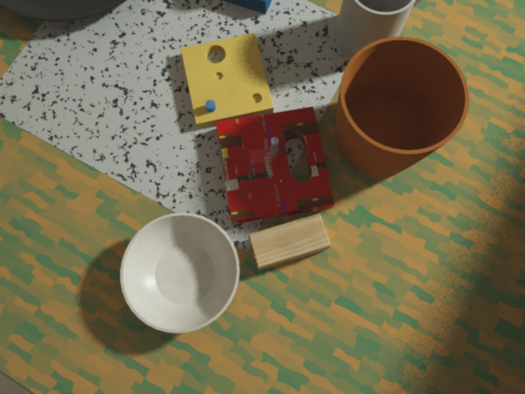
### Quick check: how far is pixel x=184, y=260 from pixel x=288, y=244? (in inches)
roughly 5 inches

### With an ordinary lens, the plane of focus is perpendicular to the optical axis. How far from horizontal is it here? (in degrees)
roughly 14 deg

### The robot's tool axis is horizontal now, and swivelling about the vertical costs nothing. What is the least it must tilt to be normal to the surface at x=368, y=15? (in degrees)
roughly 1 deg

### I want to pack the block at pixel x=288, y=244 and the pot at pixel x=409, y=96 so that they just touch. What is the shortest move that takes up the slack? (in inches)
roughly 3 inches

